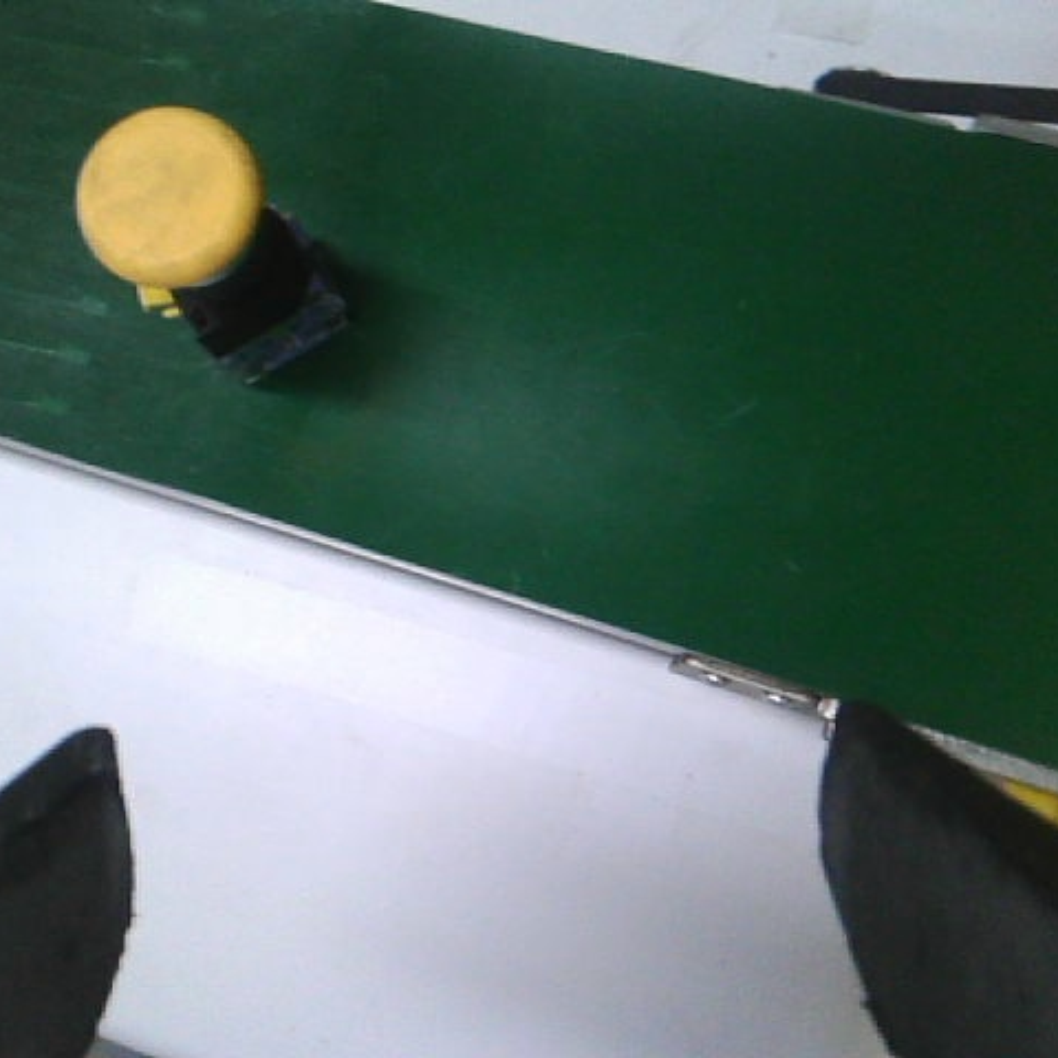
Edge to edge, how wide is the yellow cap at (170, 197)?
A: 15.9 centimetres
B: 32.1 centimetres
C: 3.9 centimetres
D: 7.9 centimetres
C
